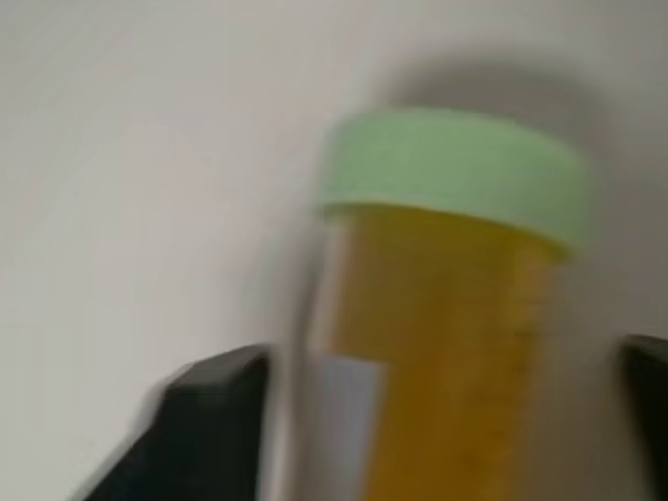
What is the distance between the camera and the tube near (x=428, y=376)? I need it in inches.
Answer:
3.4 inches
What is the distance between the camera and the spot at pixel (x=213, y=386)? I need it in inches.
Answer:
3.4 inches
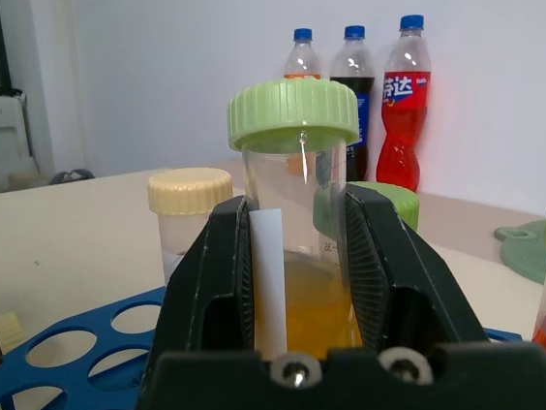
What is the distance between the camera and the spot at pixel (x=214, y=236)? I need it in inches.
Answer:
3.2 inches
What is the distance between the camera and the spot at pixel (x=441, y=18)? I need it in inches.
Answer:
20.5 inches
